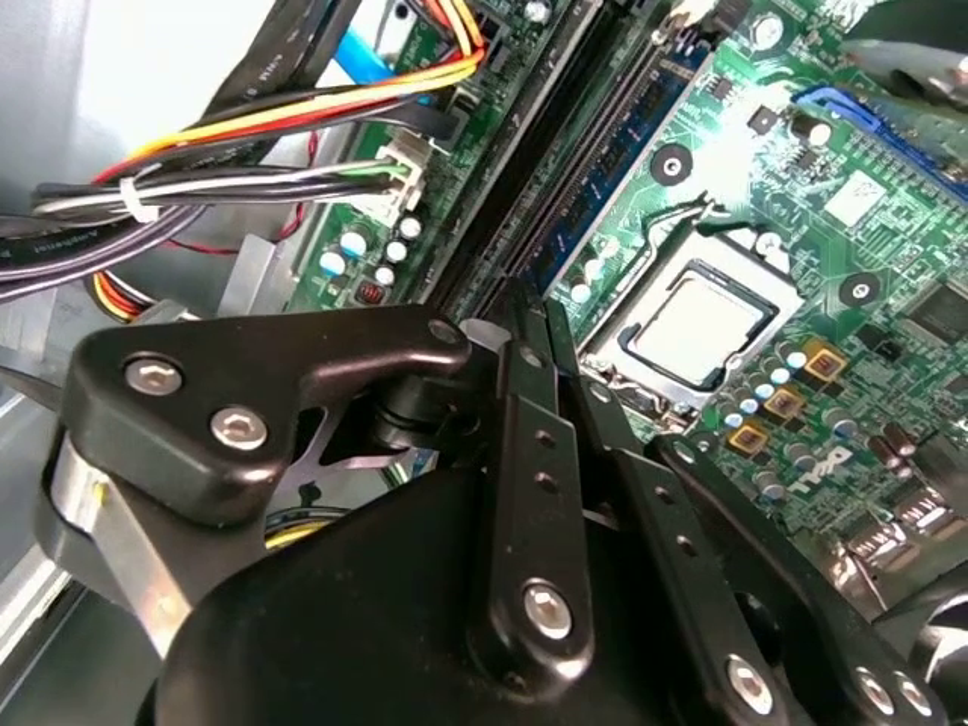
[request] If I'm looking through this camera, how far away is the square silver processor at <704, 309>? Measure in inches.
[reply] Approximately 7.4 inches
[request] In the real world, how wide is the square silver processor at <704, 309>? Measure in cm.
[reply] Approximately 5.5 centimetres
